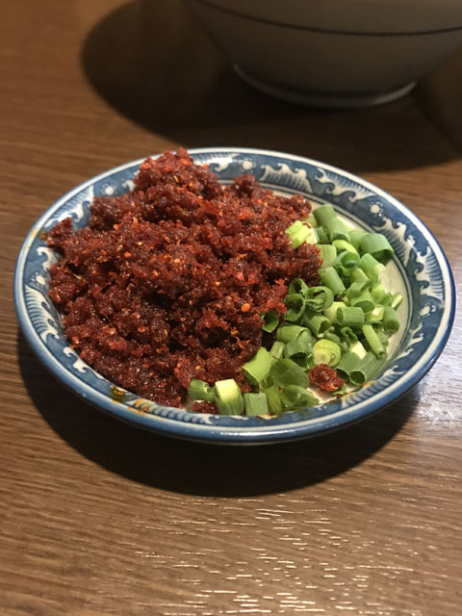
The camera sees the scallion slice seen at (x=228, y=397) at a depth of 0.24 meters.
